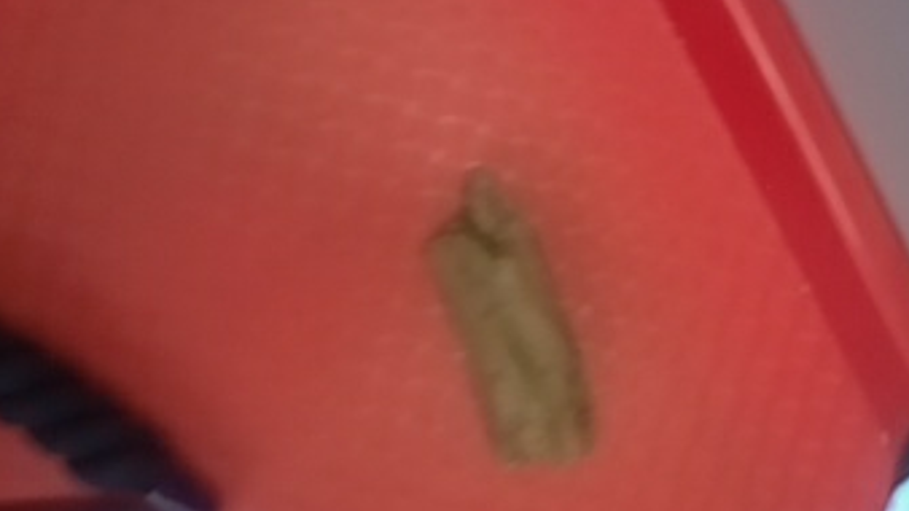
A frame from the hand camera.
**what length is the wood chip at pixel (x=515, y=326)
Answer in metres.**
about 0.06 m

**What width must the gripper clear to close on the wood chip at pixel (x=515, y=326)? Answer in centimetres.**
about 2 cm

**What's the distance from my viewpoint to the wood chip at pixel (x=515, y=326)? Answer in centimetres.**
about 18 cm

